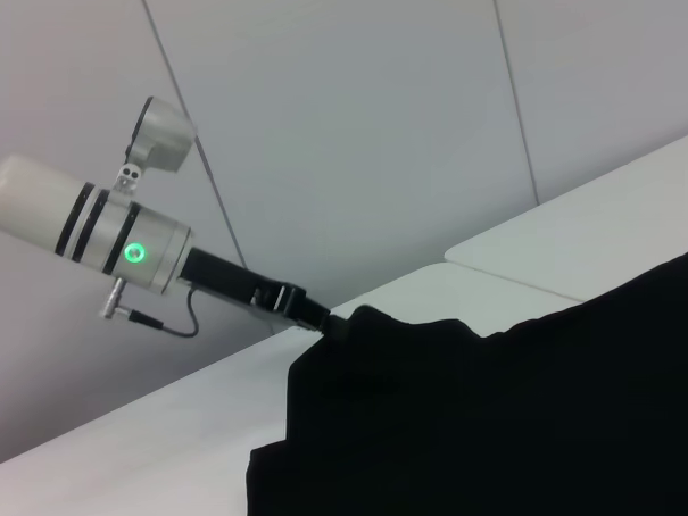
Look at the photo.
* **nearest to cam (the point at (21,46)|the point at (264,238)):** point at (21,46)
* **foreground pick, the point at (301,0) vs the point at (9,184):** point at (9,184)
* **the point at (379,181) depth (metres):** 0.858
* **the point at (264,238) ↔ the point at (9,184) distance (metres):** 0.409
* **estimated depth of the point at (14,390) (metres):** 0.760
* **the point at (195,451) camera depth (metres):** 0.580
